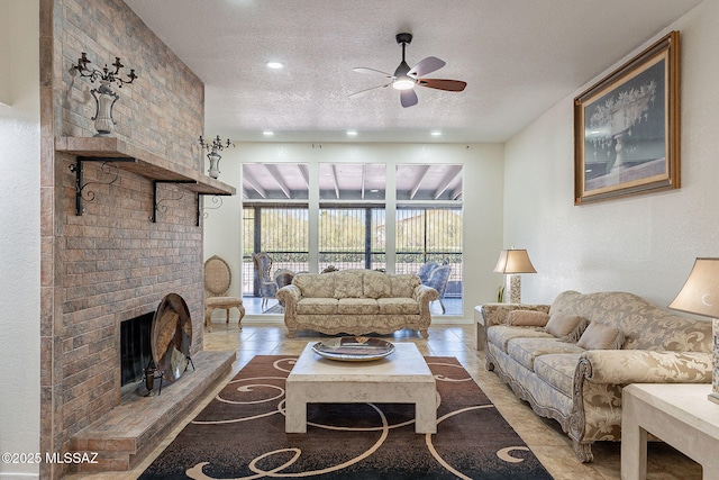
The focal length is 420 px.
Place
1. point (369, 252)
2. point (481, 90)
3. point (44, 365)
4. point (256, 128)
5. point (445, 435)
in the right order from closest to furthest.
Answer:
point (44, 365) < point (445, 435) < point (481, 90) < point (256, 128) < point (369, 252)

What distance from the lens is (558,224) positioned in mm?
4926

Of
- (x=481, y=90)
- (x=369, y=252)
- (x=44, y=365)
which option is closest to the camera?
(x=44, y=365)

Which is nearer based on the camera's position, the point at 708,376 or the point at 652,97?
the point at 708,376

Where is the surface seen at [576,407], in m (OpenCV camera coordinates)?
(1.30, 1.00, 2.54)

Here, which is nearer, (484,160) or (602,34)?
(602,34)

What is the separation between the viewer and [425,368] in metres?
3.10

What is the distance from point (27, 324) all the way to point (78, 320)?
0.24 m

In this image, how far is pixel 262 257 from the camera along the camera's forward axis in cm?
735

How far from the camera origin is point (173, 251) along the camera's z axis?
12.3 ft

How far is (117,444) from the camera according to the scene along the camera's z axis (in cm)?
239

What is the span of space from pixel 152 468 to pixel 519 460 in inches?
85.0

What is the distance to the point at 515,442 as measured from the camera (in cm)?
278

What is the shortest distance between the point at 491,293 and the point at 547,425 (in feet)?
13.1

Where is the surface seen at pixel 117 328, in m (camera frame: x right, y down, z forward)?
(-1.63, 0.60, 2.84)

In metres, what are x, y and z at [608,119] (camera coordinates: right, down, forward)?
(2.28, -1.10, 3.88)

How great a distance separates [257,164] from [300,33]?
3.90 meters

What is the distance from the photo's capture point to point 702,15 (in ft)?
9.32

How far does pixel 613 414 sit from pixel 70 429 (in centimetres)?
313

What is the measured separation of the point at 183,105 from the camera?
3938 millimetres

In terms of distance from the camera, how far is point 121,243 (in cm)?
290

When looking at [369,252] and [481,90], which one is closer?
[481,90]

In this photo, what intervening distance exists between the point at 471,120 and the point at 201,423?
4.70 metres
